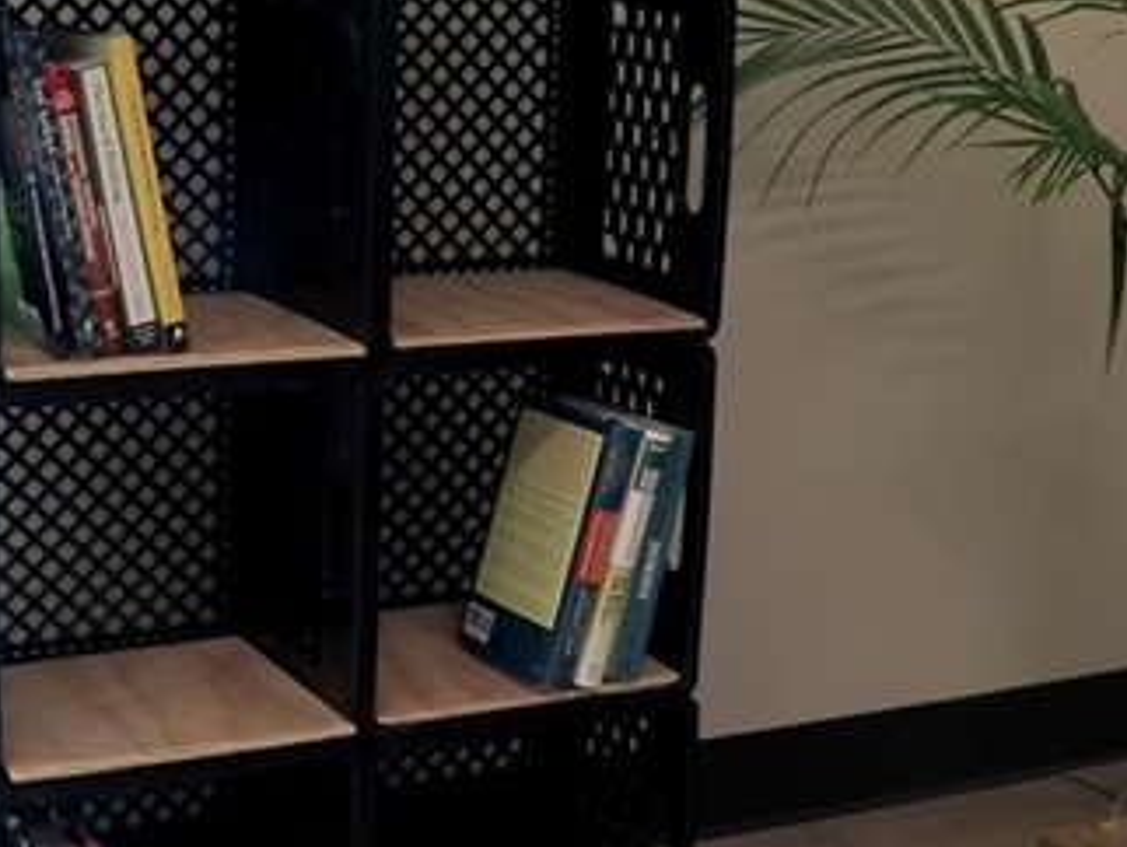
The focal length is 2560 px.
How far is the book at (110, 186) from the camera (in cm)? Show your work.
Opposite edges: (85, 59), (146, 349)
Physical size ≈ 27.9 cm
Apparent size = sqrt((146 - 85)^2 + (349 - 59)^2) = 296 px
Depth = focal length * physical size / apparent size = 2560 * 27.9 / 296 = 241.3 cm
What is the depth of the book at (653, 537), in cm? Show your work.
Opposite edges: (676, 426), (629, 682)
Physical size ≈ 27.1 cm
Apparent size = sqrt((676 - 629)^2 + (682 - 426)^2) = 260 px
Depth = focal length * physical size / apparent size = 2560 * 27.1 / 260 = 266.8 cm
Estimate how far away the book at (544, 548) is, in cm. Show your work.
Opposite edges: (555, 412), (511, 675)
Physical size ≈ 28.3 cm
Apparent size = sqrt((555 - 511)^2 + (675 - 412)^2) = 267 px
Depth = focal length * physical size / apparent size = 2560 * 28.3 / 267 = 271.3 cm
